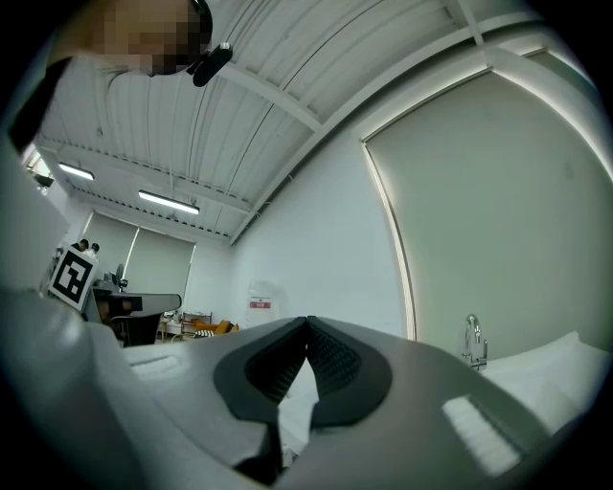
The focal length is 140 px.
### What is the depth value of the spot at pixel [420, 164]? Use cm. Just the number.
75.2

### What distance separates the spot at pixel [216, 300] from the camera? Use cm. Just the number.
333.5

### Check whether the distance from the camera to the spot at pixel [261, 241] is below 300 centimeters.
Yes.

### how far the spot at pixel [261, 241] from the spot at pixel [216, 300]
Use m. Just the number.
2.521

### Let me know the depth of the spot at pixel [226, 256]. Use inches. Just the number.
154.0

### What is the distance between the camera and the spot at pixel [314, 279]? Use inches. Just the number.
41.3

